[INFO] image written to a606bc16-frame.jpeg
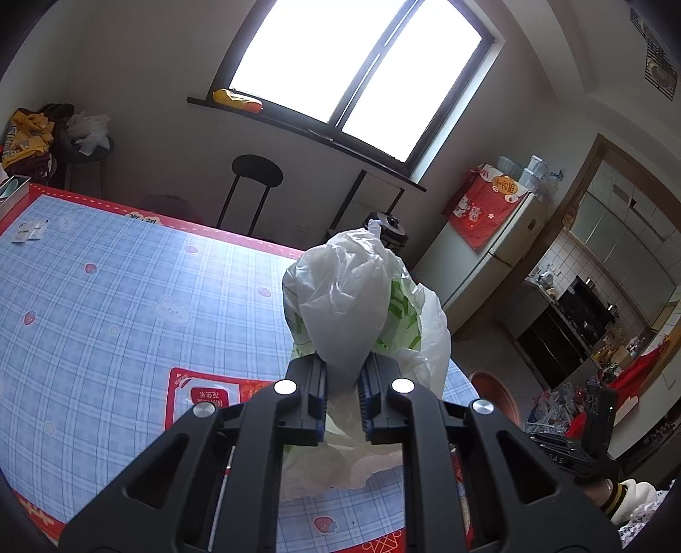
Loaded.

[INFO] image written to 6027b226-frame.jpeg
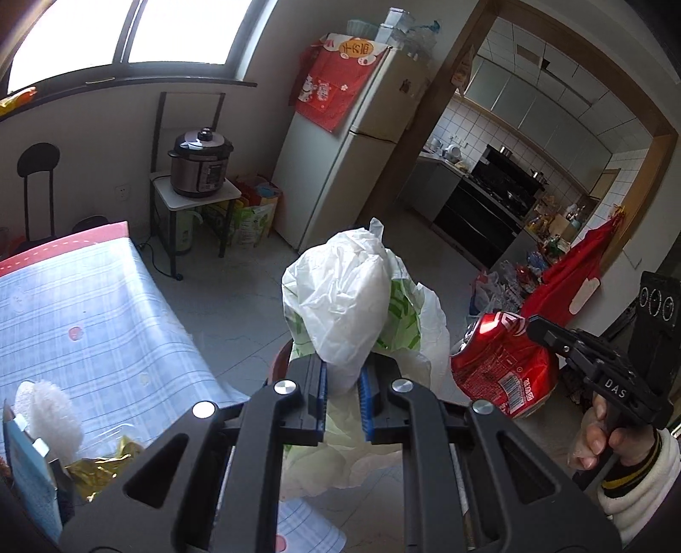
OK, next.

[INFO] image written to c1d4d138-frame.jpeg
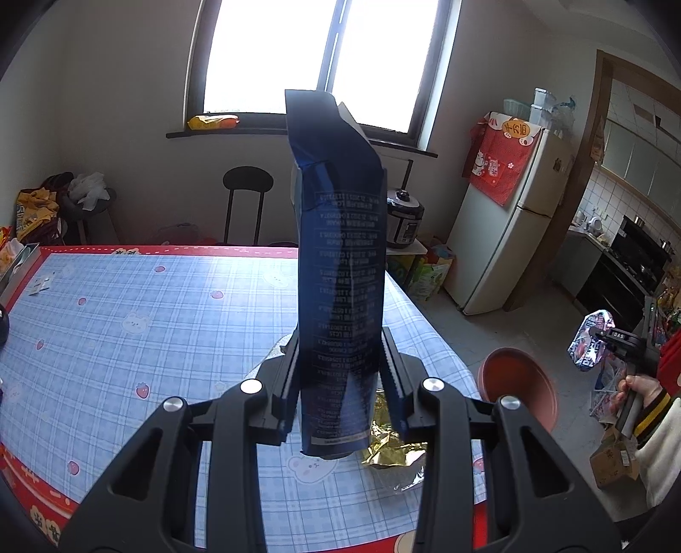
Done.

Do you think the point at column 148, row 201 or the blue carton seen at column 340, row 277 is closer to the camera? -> blue carton seen at column 340, row 277
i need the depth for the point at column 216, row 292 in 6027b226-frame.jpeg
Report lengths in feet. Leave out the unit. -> 4.0
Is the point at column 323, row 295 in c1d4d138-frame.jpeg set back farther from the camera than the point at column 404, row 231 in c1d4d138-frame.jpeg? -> No.
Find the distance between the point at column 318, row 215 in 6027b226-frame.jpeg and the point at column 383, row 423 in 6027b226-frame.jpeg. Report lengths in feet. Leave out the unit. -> 4.7
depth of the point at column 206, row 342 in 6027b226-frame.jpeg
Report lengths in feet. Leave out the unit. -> 3.3
